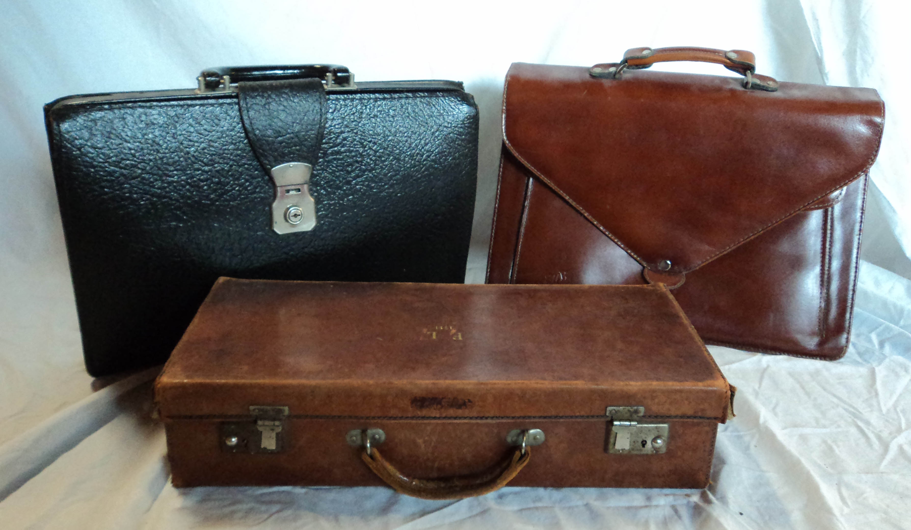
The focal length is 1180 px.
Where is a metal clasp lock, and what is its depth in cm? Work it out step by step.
Pixel: (292, 198)
Opposite edges: (292, 162), (293, 231)
Size in the image = √((293 - 292)² + (231 - 162)²) = 69 px
Physical size ≈ 6.2 cm
Distance = focal length · physical size / size in the image = 1180 · 6.2 / 69 = 106.0 cm
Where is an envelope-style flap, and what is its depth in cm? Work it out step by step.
Pixel: (686, 153)
Opposite edges: (506, 142), (872, 161)
Size in the image = √((872 - 506)² + (161 - 142)²) = 366 px
Physical size ≈ 34.2 cm
Distance = focal length · physical size / size in the image = 1180 · 34.2 / 366 = 110.3 cm
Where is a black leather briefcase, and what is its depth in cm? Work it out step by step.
Pixel: (252, 192)
Opposite edges: (66, 228), (474, 148)
Size in the image = √((474 - 66)² + (228 - 148)²) = 416 px
Physical size ≈ 36.7 cm
Distance = focal length · physical size / size in the image = 1180 · 36.7 / 416 = 104.1 cm
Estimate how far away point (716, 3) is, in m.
1.233
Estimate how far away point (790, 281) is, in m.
1.128
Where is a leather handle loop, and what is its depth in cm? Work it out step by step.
Pixel: (689, 54)
Opposite edges: (592, 66), (776, 81)
Size in the image = √((776 - 592)² + (81 - 66)²) = 185 px
Physical size ≈ 17.3 cm
Distance = focal length · physical size / size in the image = 1180 · 17.3 / 185 = 110.3 cm
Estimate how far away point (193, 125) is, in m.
1.006
